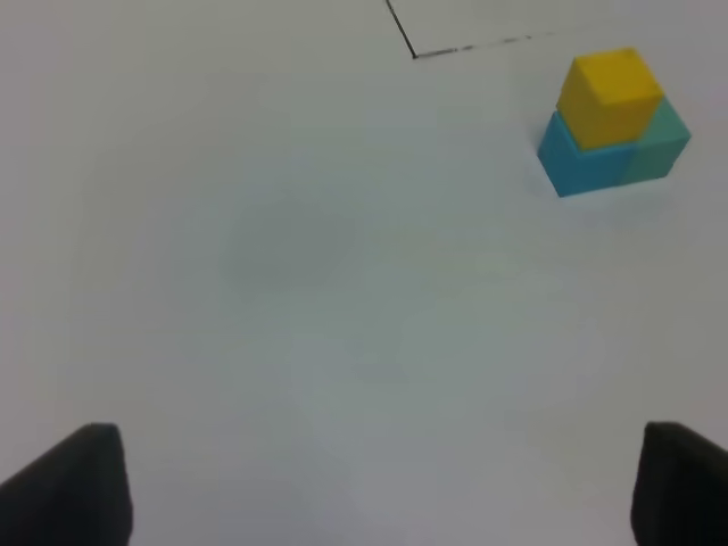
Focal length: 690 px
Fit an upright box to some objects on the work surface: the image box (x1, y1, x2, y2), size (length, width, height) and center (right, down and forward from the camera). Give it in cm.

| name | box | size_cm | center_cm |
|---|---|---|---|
| blue cube | [538, 111, 636, 197] | [5.7, 3.2, 3.5] | [13.9, -6.9, 45.0] |

